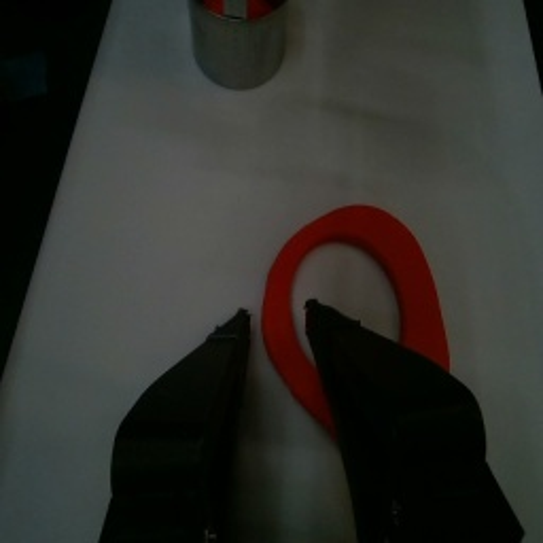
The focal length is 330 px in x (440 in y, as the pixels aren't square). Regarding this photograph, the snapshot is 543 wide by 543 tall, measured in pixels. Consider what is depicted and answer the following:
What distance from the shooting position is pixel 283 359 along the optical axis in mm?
133

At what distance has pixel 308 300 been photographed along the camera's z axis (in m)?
0.147

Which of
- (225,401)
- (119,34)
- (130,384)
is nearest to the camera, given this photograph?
(225,401)

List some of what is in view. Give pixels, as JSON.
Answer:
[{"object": "ring", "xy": [365, 287]}]

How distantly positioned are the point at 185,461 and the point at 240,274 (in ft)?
0.281

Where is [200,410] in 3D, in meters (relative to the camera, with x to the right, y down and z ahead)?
(-0.017, 0.024, 0.078)

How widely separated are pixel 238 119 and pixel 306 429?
0.120 metres

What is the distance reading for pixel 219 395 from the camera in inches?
3.43

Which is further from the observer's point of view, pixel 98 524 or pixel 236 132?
pixel 236 132

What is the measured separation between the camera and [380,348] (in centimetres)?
9.9

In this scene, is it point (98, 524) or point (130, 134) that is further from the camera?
point (130, 134)

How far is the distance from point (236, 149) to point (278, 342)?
0.261 feet

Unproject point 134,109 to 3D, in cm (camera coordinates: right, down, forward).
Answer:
(-7.2, -6.4, 17.3)

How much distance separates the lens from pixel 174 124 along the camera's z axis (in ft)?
0.564

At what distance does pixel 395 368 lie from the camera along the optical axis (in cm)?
8.8

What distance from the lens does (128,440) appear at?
71 millimetres

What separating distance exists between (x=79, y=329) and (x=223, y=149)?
92 mm

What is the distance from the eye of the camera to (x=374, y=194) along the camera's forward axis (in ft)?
0.549
